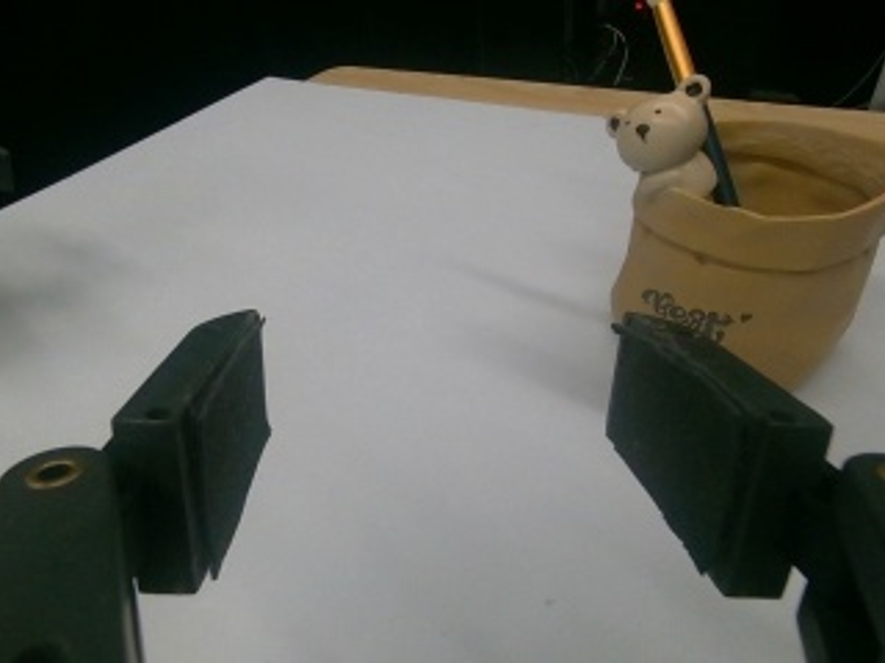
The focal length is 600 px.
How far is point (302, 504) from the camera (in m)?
0.227
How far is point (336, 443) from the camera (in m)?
0.246
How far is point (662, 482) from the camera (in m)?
0.087
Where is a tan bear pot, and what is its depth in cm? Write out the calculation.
Location: (750, 269)
Opposite edges: (659, 195), (867, 277)
Size in pixels = √((867 − 659)² + (277 − 195)²) = 224 px
Real size ≈ 7.0 cm
Depth = focal length × real size ÷ size in pixels = 600 × 7.0 ÷ 224 = 18.8 cm
